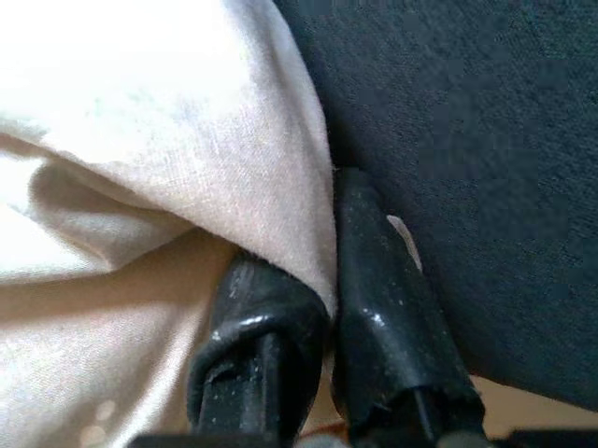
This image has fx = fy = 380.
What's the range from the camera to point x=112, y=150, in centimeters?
5.4 cm.

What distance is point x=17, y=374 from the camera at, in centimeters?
7.4 cm.

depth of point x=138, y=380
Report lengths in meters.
0.080 m.

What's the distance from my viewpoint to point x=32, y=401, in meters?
0.074 m.

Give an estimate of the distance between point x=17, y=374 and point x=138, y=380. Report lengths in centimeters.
2.2 cm.

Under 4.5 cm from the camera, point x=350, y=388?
No.

